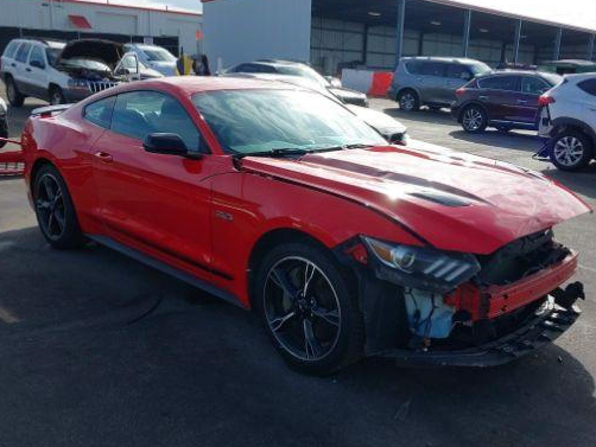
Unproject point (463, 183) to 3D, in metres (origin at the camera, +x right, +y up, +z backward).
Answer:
(0.96, 0.23, -3.51)

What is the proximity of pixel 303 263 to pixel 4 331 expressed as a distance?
2.07 m

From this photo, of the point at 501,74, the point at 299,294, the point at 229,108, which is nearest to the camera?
the point at 299,294

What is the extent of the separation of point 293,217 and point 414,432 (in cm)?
126

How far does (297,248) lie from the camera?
330 cm

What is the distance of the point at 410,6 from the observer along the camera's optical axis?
39.0 m

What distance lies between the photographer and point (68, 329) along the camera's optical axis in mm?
4007

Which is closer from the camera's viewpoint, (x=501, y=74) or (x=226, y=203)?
(x=226, y=203)

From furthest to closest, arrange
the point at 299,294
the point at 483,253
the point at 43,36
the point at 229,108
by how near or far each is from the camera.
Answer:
the point at 43,36 > the point at 229,108 > the point at 299,294 > the point at 483,253

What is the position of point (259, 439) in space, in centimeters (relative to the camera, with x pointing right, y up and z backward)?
(-18, -102, -286)

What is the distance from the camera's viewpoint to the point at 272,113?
4.39 meters

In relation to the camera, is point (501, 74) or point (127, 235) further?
point (501, 74)

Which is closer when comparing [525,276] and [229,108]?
[525,276]

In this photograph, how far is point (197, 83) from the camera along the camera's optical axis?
4579 millimetres

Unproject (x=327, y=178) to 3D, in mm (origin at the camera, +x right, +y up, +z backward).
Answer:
(164, 253, -3404)

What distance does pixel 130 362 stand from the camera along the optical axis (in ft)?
11.8

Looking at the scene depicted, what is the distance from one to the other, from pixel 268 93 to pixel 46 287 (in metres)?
2.28

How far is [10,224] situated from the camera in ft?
21.2

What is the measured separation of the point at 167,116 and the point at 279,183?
1345 millimetres

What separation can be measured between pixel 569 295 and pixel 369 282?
1452mm

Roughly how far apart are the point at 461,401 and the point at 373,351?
0.60 meters

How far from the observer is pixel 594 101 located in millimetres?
10061

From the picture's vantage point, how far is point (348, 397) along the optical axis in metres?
3.24
